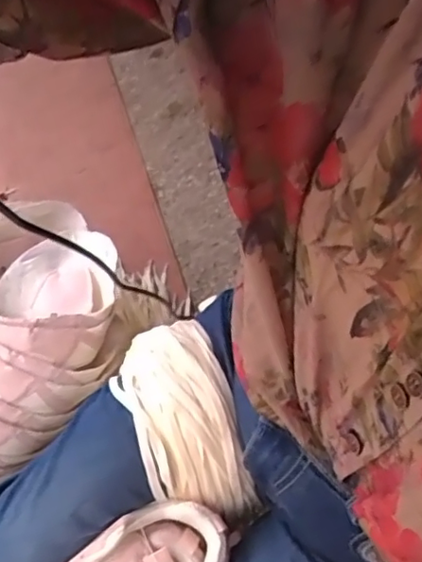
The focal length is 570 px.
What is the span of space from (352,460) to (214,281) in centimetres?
76.2

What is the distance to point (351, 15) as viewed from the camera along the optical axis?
0.218 m

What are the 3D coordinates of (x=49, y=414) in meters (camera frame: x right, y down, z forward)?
(-0.202, 0.167, 0.691)

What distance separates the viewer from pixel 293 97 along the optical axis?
238 mm

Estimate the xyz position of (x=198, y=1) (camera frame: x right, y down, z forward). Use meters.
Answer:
(-0.005, -0.098, 0.213)

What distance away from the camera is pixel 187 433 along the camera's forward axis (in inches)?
18.53

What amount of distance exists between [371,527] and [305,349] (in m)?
0.098

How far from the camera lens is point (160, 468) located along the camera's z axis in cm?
47.3

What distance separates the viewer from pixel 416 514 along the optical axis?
0.833ft

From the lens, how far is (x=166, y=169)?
1180mm

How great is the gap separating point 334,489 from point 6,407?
0.444 metres

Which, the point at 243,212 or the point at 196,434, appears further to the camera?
the point at 196,434

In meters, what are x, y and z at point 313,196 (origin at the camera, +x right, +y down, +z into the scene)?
(0.045, -0.036, 0.263)

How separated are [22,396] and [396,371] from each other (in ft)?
1.737

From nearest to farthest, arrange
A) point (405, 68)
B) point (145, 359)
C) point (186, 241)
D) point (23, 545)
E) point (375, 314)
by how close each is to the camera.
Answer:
point (405, 68)
point (375, 314)
point (23, 545)
point (145, 359)
point (186, 241)

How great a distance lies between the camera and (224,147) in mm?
250

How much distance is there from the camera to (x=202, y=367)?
49.5 cm

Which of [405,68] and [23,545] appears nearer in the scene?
[405,68]

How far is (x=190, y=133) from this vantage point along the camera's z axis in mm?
1224

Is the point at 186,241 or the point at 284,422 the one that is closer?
the point at 284,422

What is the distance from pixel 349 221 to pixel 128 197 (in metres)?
0.950

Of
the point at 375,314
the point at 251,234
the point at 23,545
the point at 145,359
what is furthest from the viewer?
the point at 145,359
